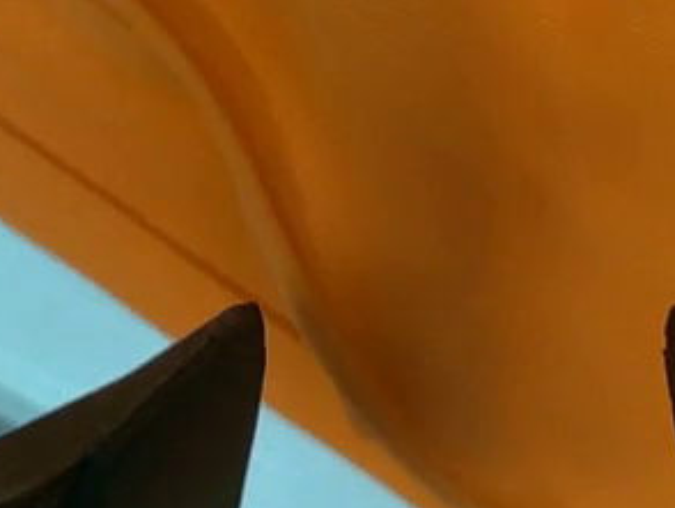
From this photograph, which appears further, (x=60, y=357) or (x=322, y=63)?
(x=60, y=357)

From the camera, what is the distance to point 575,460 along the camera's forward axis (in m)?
0.220

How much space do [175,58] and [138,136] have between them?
0.065ft

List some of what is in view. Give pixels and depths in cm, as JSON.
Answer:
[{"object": "trousers", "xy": [646, 44], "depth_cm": 17.4}]

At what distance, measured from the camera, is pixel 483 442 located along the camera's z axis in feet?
0.718

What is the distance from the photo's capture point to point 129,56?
0.183 m

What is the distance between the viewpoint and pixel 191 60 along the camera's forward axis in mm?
181

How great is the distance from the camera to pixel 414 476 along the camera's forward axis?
226mm

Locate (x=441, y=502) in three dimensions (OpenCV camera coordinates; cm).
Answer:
(2.7, 6.2, 22.9)

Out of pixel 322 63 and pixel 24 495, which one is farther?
pixel 322 63

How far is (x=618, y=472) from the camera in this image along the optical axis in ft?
0.723

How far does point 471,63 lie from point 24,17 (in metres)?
0.087

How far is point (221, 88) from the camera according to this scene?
183 millimetres

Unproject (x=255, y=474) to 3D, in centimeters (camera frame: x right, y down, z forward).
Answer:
(-1.9, 5.3, 22.9)

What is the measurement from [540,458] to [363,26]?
0.372 feet

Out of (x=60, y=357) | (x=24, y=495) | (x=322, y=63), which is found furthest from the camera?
(x=60, y=357)

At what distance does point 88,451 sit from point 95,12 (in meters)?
0.111

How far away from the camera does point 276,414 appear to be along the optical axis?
0.724 feet
